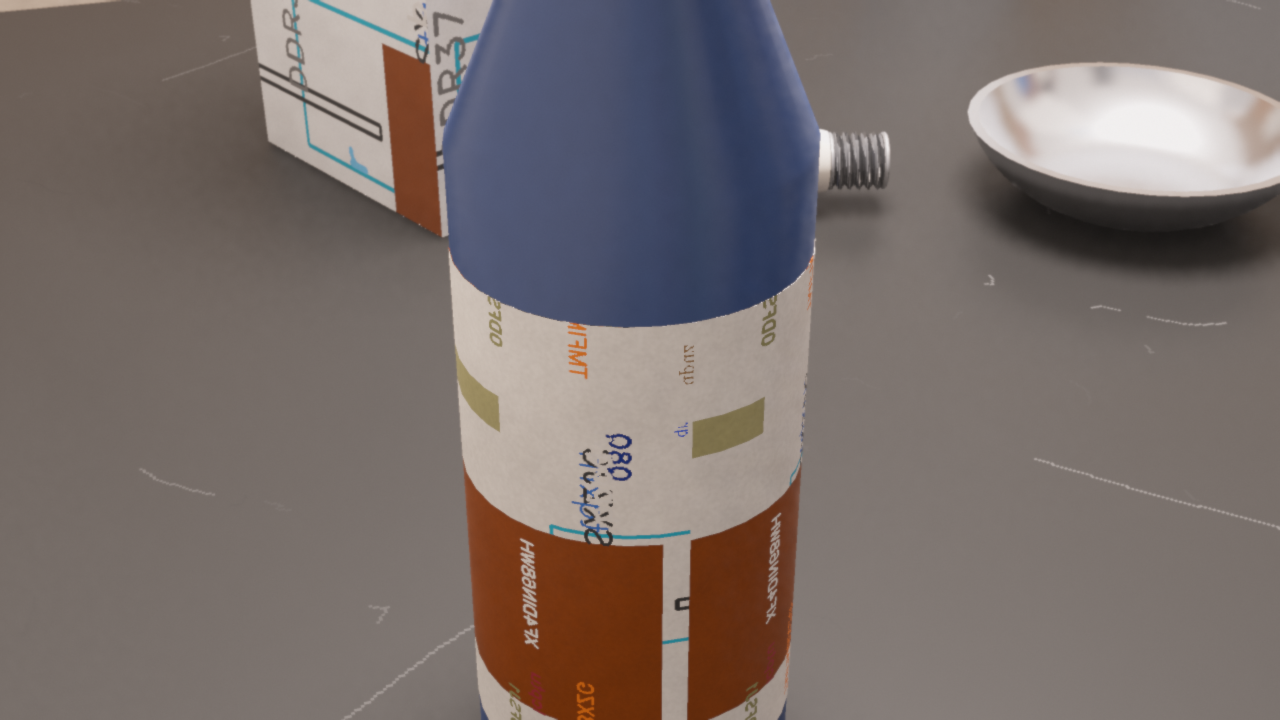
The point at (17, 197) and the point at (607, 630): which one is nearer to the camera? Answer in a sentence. Measured from the camera, the closer of the point at (17, 197) and the point at (607, 630) is the point at (607, 630).
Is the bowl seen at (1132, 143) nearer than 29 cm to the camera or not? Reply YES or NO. NO
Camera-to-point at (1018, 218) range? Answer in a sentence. Along the camera's viewing axis, the point at (1018, 218) is 47.1 cm out.
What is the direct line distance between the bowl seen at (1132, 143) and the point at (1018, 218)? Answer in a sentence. The distance from the bowl seen at (1132, 143) to the point at (1018, 218) is 6.0 cm.
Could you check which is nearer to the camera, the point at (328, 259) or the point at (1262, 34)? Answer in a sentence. In this photo, of the point at (328, 259) and the point at (1262, 34), the one closer to the camera is the point at (328, 259).
